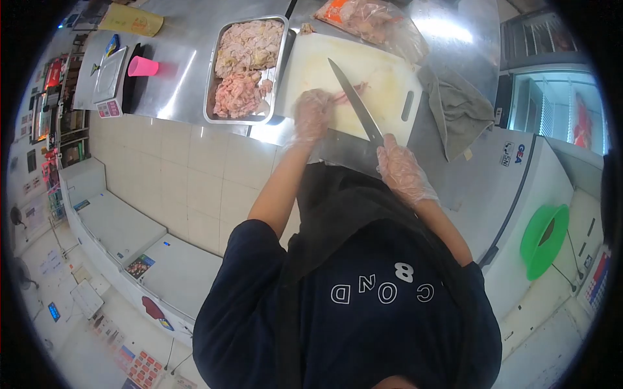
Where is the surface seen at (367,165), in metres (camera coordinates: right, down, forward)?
(0.142, -0.088, 0.489)

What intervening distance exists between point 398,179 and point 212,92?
52.0 cm

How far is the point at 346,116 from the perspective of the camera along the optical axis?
0.449 metres

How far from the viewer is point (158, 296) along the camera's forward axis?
3.487ft

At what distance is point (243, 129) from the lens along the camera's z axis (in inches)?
19.62

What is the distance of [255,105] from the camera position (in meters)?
0.462

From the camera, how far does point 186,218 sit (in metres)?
1.697

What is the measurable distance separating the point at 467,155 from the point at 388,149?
317 millimetres

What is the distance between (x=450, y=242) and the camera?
28.1 cm

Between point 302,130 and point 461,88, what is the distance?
0.460 meters

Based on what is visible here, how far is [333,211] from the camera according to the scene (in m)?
0.314

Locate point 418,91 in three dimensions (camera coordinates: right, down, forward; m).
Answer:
(0.271, -0.275, 0.397)

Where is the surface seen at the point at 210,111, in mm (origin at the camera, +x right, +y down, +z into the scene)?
(-283, -246, 467)

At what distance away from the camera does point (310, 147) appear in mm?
403

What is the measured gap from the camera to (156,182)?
159.9 cm
